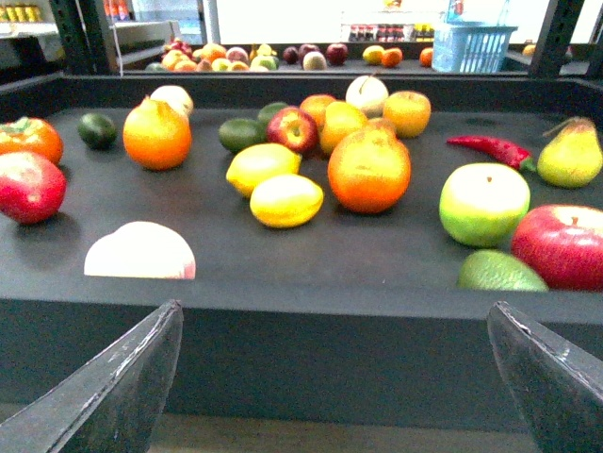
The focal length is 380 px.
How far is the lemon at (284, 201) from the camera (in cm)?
42.2
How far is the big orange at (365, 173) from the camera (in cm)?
42.4
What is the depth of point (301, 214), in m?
0.404
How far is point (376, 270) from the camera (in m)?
0.345
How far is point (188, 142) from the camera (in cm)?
56.1
